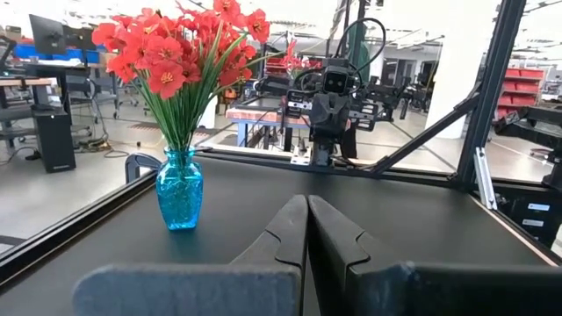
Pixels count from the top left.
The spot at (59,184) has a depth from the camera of 260.2 centimetres.
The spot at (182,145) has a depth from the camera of 42.5 centimetres.
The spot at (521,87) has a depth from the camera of 411.4 centimetres.
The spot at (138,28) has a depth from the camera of 30.9 centimetres.
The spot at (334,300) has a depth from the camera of 7.2 centimetres.
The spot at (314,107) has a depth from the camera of 55.9 centimetres.
